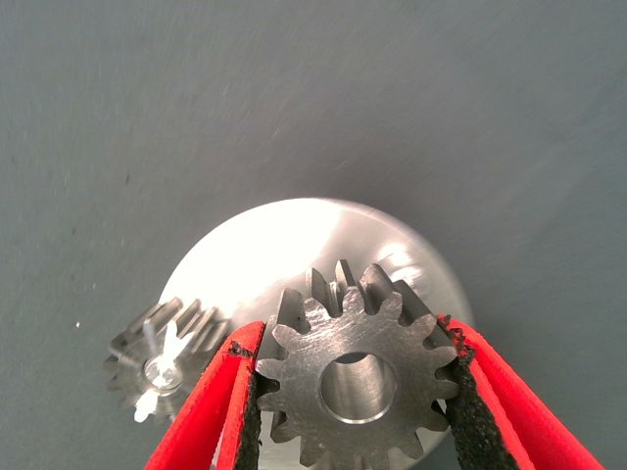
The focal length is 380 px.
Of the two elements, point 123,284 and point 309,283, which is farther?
point 123,284

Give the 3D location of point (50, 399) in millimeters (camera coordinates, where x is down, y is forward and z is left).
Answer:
(76, 167, 121)

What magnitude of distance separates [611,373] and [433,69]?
6.10 inches

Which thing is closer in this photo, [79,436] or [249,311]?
[249,311]

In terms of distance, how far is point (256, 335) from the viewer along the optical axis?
0.084 m

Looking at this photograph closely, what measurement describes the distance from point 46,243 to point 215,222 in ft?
0.230

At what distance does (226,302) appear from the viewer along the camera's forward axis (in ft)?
0.488

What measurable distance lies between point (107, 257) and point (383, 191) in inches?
4.53

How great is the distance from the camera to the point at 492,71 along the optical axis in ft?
0.459

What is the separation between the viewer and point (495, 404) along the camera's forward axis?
0.217 feet

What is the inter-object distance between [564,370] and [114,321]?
19.9 cm

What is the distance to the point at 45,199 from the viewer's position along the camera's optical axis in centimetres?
14.8

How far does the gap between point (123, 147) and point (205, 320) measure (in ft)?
0.241

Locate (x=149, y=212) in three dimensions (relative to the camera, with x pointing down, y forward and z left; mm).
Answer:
(-7, 149, 68)

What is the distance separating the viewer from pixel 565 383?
168 mm

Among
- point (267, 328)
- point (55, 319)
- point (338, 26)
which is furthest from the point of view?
point (55, 319)

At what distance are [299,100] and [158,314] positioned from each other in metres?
0.094

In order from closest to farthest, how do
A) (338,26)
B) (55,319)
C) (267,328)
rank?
(267,328) → (338,26) → (55,319)

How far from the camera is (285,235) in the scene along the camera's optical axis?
14.4 centimetres

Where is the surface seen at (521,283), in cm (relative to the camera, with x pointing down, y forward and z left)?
(2.3, 15.7, -8.5)

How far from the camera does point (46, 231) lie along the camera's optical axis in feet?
0.495

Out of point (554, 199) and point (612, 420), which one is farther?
point (612, 420)

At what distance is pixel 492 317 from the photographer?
0.161 m
